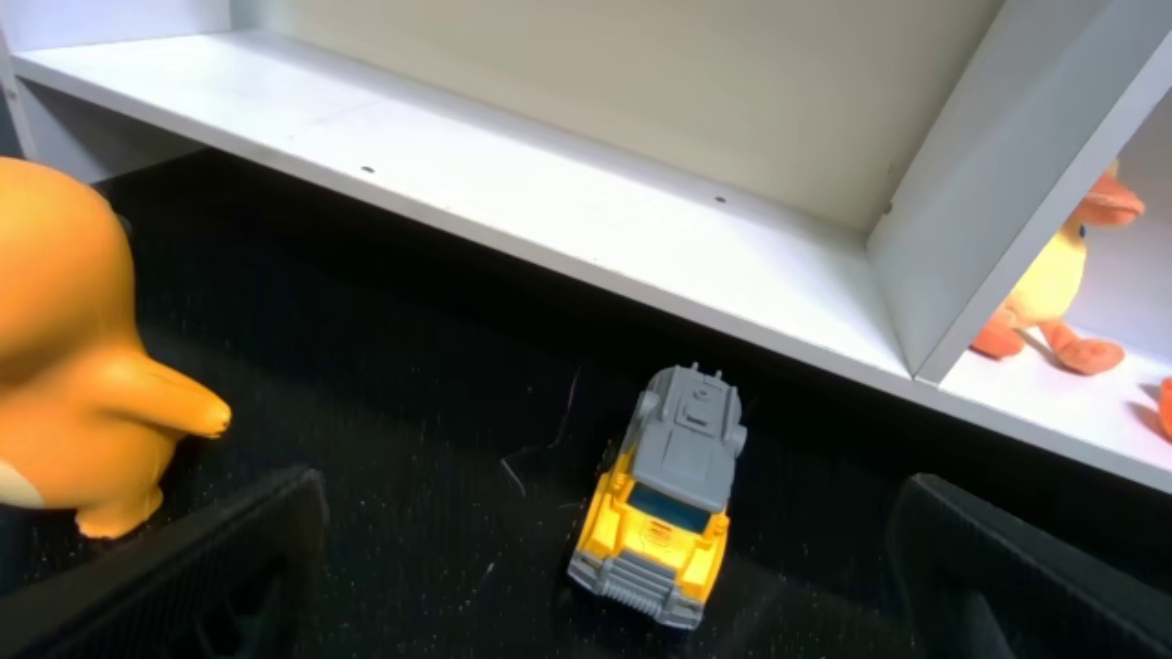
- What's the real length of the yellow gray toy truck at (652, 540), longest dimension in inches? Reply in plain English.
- It's 4.3 inches long.
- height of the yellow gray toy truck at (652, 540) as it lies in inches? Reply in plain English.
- Its top is 2.9 inches up.
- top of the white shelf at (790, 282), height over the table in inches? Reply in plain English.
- It reaches 3.9 inches.
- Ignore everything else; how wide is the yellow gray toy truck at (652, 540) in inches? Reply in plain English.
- Somewhere near 2.0 inches.
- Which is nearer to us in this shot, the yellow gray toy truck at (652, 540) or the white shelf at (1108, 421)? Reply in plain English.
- Closer: the yellow gray toy truck
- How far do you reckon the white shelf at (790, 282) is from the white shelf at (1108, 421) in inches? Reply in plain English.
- Close to 7.0 inches.
